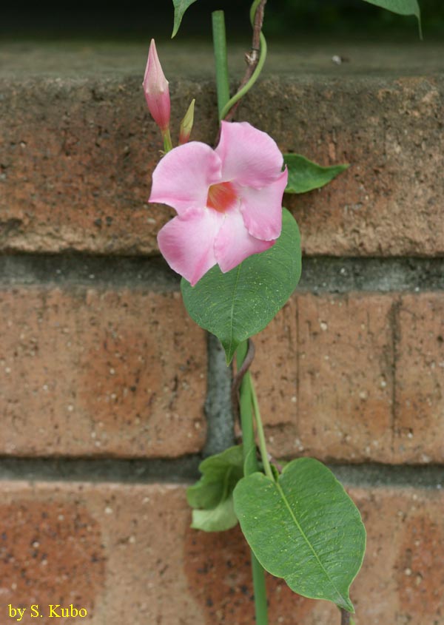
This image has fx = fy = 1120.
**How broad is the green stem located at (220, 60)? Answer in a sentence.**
Side to side, the width of the green stem located at (220, 60) is about 0.5cm.

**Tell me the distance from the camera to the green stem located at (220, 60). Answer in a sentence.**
The green stem located at (220, 60) appears at a camera distance of 51.7cm.

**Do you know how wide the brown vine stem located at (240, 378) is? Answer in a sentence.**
Edge to edge, the brown vine stem located at (240, 378) spans 0.4cm.

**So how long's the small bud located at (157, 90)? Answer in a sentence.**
End to end, the small bud located at (157, 90) spans about 3.9cm.

